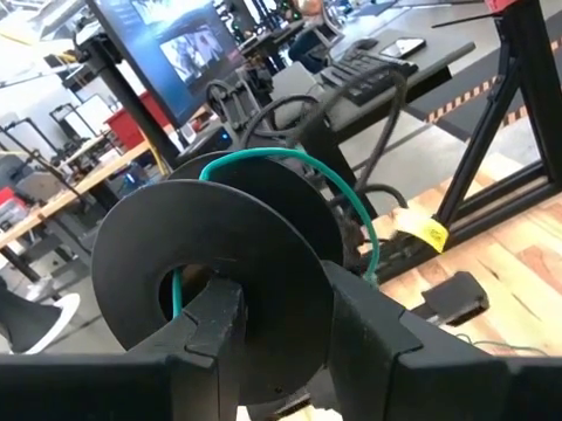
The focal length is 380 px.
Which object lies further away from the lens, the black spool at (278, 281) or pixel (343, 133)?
pixel (343, 133)
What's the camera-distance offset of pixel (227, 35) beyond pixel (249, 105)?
81.3 centimeters
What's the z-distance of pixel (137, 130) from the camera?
195.0 centimeters
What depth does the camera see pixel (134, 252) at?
9.2 centimeters
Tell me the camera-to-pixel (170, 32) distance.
93.2 centimeters
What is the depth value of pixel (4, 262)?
303.5 centimeters
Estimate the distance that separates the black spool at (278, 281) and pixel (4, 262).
380.5 centimeters
